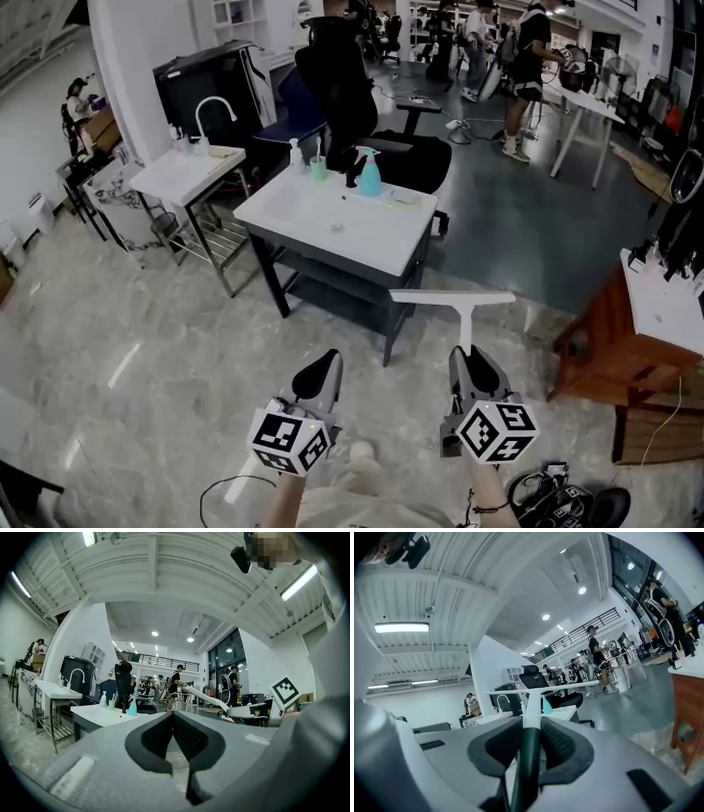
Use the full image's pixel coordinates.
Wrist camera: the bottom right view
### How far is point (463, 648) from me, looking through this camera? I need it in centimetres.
About 239.4 centimetres from the camera.

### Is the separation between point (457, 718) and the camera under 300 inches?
Yes.

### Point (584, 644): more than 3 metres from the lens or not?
Yes.

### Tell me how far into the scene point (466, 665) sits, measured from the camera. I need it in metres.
It's about 3.094 metres away.

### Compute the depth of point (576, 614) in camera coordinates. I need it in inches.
200.0 inches, roughly.

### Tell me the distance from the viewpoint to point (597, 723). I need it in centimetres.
I'd say 93.5 centimetres.

